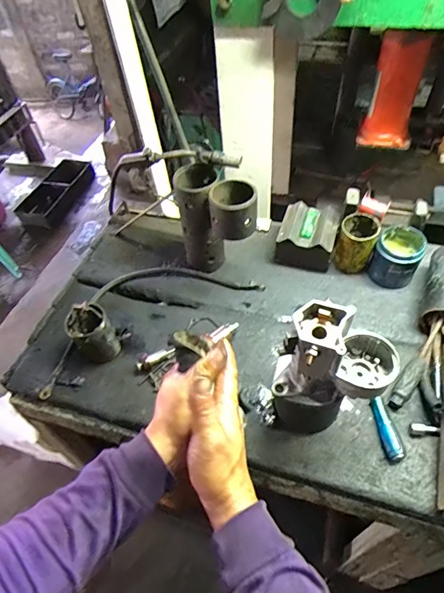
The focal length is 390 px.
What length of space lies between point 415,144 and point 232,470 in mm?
2720

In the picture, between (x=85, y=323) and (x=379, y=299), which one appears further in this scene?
(x=379, y=299)

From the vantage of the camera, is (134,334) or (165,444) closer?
(165,444)

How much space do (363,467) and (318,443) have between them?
3.03 inches

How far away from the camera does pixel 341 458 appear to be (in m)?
0.632

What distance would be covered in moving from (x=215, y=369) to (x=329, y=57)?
2666 millimetres

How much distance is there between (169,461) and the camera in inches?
15.97

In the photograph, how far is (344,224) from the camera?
0.820 meters

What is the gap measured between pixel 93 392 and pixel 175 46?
248.3 centimetres

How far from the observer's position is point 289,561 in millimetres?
324

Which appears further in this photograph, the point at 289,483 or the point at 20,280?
the point at 20,280

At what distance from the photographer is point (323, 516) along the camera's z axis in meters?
1.236

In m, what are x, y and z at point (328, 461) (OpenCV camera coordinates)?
(0.173, 0.269, 0.631)

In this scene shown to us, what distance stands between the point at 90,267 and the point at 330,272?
1.892ft

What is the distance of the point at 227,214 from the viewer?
0.708 metres

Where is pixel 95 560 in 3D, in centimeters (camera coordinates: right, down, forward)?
(-12.3, 25.6, 37.5)

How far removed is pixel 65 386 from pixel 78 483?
16.07 inches

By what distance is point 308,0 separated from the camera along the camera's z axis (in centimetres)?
71.6

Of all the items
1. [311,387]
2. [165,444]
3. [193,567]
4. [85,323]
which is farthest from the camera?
[193,567]

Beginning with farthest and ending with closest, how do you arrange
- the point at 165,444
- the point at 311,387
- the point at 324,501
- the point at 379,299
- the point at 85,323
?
the point at 379,299 > the point at 85,323 > the point at 324,501 > the point at 311,387 > the point at 165,444

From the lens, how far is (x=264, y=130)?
0.955m

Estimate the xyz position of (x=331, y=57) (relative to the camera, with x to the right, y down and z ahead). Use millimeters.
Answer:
(689, -1510, 2442)

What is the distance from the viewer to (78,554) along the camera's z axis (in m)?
0.362
